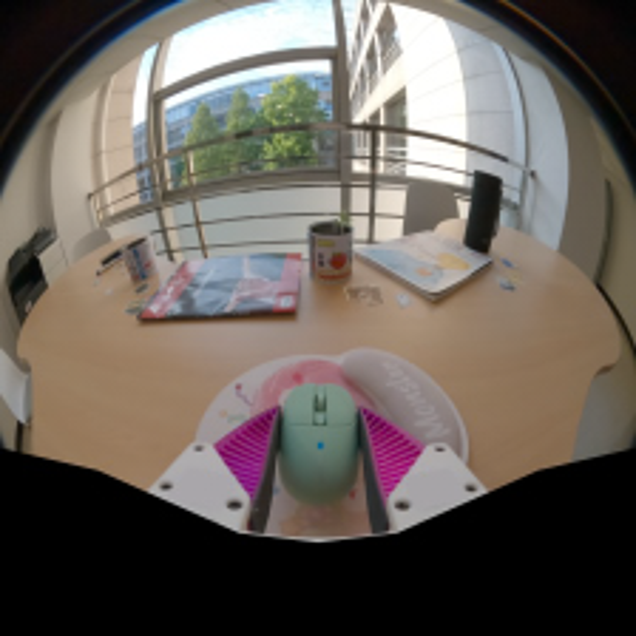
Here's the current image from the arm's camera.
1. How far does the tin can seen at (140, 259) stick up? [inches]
3.3
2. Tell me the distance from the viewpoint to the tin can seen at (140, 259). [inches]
17.2
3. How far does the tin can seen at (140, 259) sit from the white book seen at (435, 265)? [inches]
24.6
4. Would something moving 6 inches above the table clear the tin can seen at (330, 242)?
yep
